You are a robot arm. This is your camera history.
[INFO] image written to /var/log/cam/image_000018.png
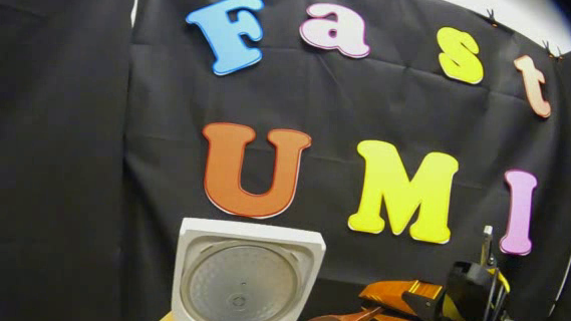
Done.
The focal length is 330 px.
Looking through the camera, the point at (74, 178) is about 66.7 cm away.
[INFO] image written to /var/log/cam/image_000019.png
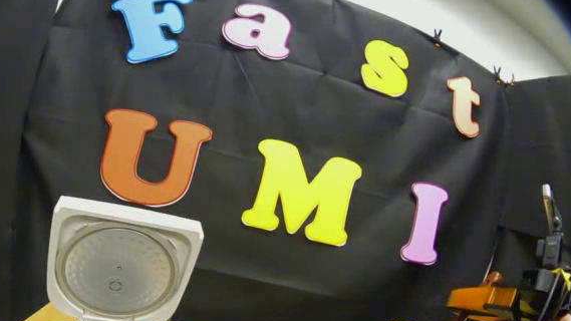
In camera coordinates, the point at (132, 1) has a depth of 87.3 cm.
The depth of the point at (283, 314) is 85.4 cm.
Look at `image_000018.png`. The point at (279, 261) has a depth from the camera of 44.8 cm.
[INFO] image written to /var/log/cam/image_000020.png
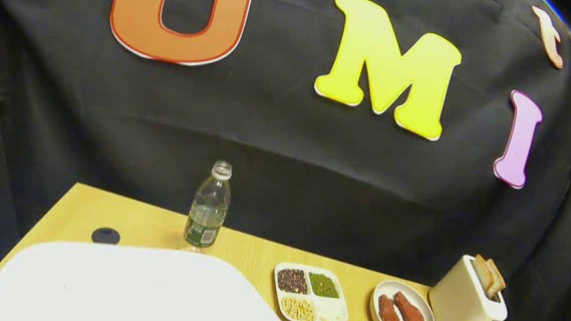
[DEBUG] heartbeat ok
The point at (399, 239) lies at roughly 79.3 cm from the camera.
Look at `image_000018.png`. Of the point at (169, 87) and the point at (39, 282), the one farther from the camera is the point at (169, 87).
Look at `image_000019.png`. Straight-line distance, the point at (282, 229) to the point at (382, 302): 43.9 cm.
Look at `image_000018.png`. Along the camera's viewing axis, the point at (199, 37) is 97.5 cm out.
